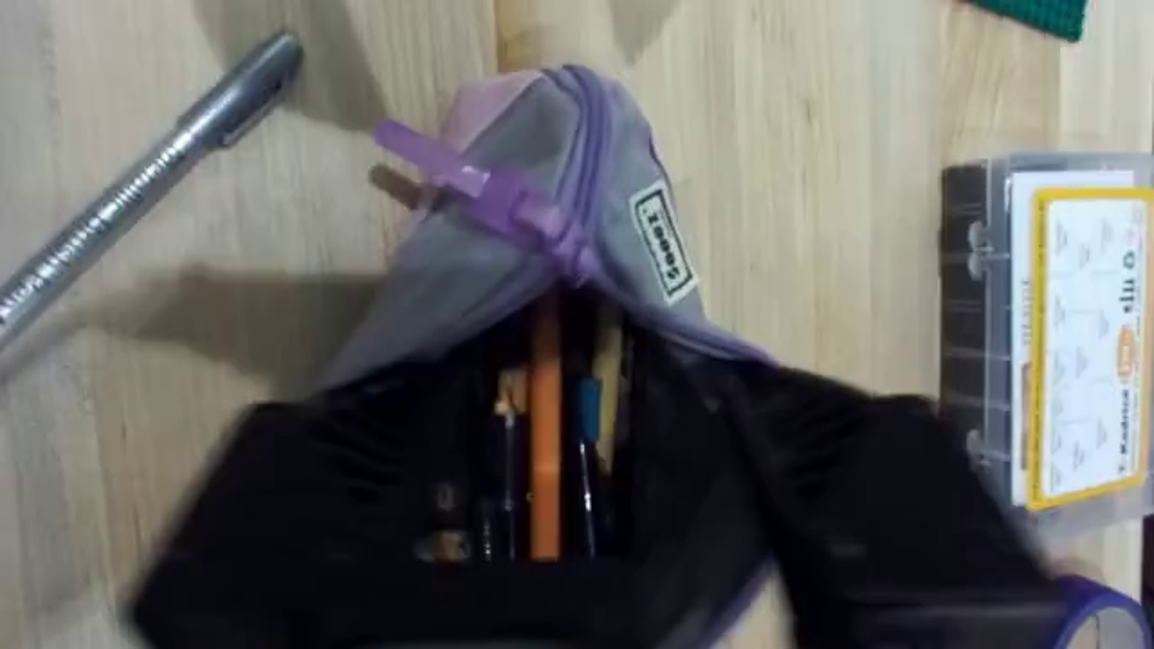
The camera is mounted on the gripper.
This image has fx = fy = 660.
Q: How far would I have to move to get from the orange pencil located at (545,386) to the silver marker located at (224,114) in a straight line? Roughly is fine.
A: Approximately 5 in
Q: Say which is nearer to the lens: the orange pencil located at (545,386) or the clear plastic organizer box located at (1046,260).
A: The orange pencil
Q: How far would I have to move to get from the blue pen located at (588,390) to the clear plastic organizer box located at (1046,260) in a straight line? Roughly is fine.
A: Approximately 10 in
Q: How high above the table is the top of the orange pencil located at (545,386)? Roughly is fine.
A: Approximately 2 in
